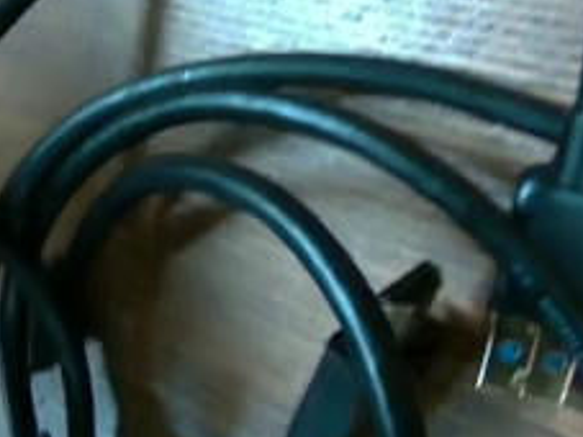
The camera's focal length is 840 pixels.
Depth to the spot at <75, 196>, please. Reply in plain English.
Answer:
Estimated at 16.8 cm.
Depth to the spot at <29, 348>, please. Reply in plain English.
Answer:
Estimated at 16.6 cm.
Depth to the spot at <461, 111>, please. Reply in plain English.
Answer:
Estimated at 12.1 cm.
Depth to the spot at <104, 230>, please. Reply in plain English.
Answer:
Estimated at 15.7 cm.
Depth to the spot at <430, 230>, please. Reply in plain English.
Answer:
Estimated at 12.8 cm.
Depth to the spot at <404, 96>, please. Reply in plain English.
Answer:
Estimated at 12.5 cm.
